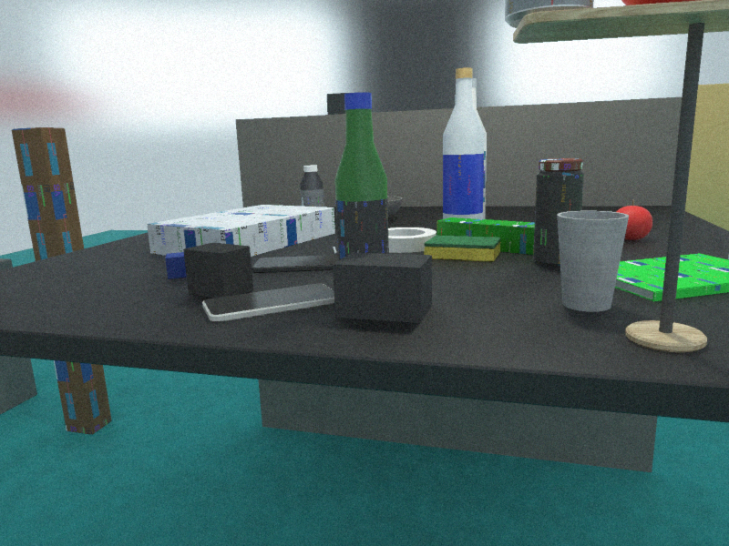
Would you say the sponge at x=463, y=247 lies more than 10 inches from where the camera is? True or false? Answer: true
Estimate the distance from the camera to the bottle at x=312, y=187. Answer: Estimated at 48 inches.
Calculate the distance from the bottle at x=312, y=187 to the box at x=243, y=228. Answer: Around 14 inches, point to point.
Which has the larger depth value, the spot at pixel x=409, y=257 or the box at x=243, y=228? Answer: The box at x=243, y=228.
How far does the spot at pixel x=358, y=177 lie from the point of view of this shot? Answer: Roughly 23 inches.
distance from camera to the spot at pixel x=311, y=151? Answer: It's roughly 61 inches from the lens.
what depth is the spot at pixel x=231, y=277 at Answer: Around 26 inches.
